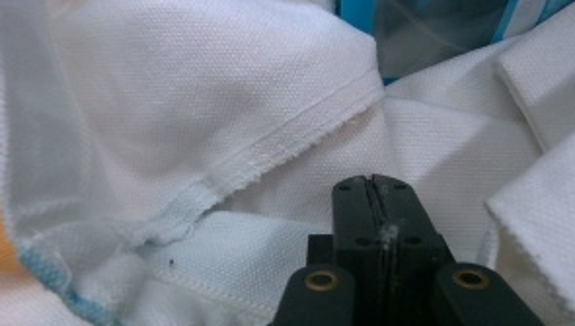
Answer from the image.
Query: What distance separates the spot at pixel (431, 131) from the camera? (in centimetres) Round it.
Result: 14 cm
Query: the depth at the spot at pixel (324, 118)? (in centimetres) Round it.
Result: 13 cm
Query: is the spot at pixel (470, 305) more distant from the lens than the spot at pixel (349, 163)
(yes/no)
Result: No
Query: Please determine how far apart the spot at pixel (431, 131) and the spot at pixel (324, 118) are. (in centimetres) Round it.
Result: 4 cm
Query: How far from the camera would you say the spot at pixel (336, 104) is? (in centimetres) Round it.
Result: 13 cm
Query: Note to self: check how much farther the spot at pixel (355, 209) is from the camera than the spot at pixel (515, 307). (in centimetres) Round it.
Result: 3 cm
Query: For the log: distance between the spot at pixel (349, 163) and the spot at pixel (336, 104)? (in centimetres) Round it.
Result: 2 cm
